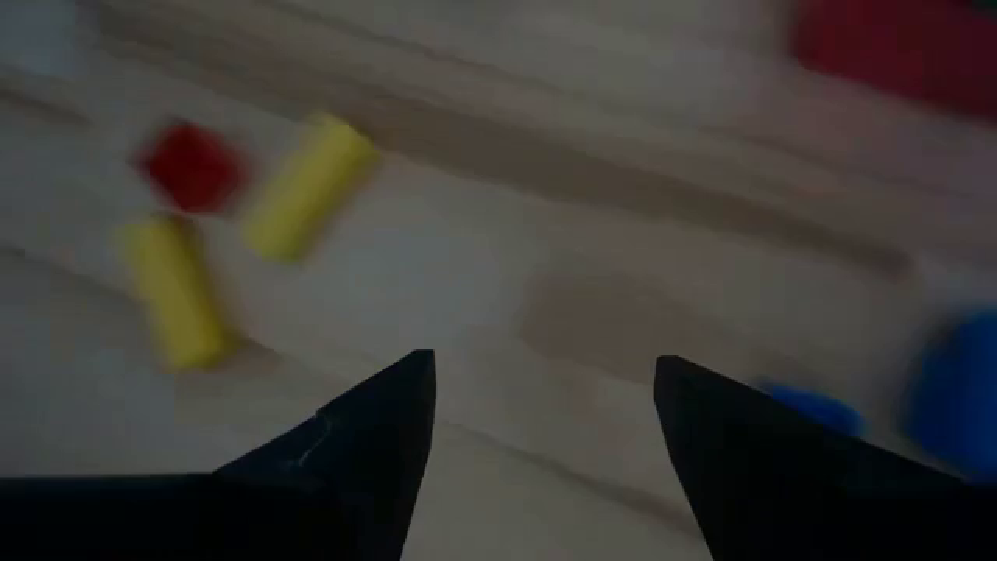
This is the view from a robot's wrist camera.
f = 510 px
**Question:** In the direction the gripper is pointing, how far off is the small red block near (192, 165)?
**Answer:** About 0.143 meters

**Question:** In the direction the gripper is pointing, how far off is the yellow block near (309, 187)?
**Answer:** About 0.141 meters

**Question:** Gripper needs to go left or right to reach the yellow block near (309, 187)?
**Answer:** Left

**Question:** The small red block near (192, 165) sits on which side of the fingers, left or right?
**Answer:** Left

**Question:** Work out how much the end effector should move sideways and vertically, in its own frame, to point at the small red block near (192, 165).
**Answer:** Left by 0.157 meters, up by 0.025 meters

